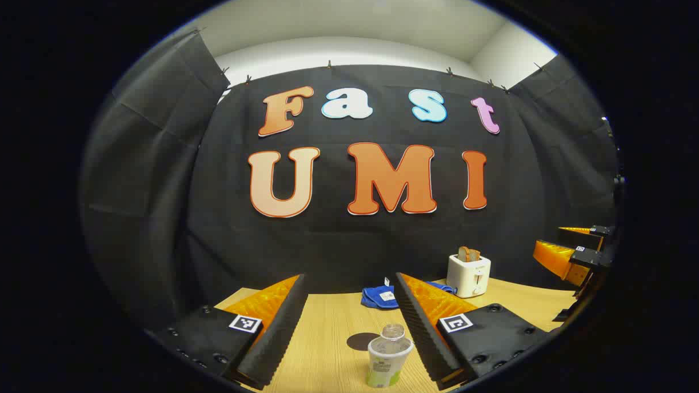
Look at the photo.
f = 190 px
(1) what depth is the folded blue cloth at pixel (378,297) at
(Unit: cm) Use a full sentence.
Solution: Measured from the camera, the folded blue cloth at pixel (378,297) is 58.1 cm away.
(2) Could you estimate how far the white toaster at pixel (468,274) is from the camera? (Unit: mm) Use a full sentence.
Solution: The camera sees the white toaster at pixel (468,274) at a depth of 488 mm.
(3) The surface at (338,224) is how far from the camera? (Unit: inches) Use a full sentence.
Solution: The surface at (338,224) sits 25.9 in from the camera.
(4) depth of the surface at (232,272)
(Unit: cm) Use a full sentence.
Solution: The camera sees the surface at (232,272) at a depth of 62.5 cm.
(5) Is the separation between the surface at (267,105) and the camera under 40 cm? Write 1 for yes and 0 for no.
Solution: 0
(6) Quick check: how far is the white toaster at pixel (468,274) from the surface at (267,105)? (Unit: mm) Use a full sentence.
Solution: The actual distance between the white toaster at pixel (468,274) and the surface at (267,105) is close to 1227 mm.
